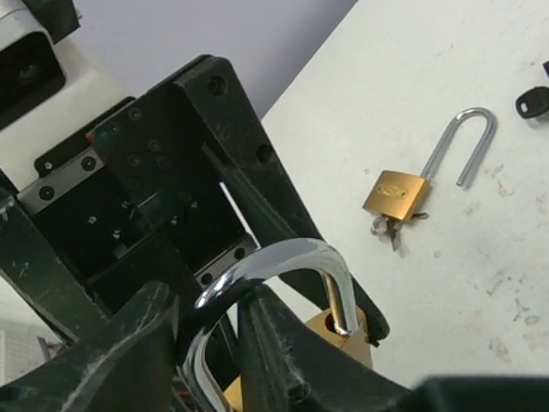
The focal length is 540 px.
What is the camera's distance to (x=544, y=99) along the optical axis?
46.5 centimetres

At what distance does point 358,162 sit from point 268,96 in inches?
9.84

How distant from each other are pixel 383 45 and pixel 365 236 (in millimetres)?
246

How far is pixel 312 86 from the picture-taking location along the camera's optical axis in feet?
2.38

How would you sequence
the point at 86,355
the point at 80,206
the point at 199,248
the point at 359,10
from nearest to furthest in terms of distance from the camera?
the point at 86,355 < the point at 80,206 < the point at 199,248 < the point at 359,10

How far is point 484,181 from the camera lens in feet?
1.62

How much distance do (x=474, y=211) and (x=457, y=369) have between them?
0.450 ft

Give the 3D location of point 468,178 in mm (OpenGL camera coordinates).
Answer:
(173, 25, -506)

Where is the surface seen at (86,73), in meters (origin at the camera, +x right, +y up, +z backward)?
(-0.073, 0.052, -0.204)

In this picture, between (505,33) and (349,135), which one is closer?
(505,33)

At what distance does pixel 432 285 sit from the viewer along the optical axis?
488mm

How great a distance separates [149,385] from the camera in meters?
0.10

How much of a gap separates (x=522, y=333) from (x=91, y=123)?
35.8cm

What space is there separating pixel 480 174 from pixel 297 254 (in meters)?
0.40

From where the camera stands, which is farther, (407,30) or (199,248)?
(407,30)

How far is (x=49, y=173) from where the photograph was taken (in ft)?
0.66

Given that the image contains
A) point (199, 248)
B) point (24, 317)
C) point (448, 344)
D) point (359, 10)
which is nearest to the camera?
point (199, 248)

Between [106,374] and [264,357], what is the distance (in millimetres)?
31

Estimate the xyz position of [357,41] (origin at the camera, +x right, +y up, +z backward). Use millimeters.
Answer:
(102, 208, -698)

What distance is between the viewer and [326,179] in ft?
2.09

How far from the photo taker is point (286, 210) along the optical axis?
0.20m

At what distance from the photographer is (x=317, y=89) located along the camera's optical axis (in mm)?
717

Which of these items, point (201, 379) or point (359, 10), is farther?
point (359, 10)
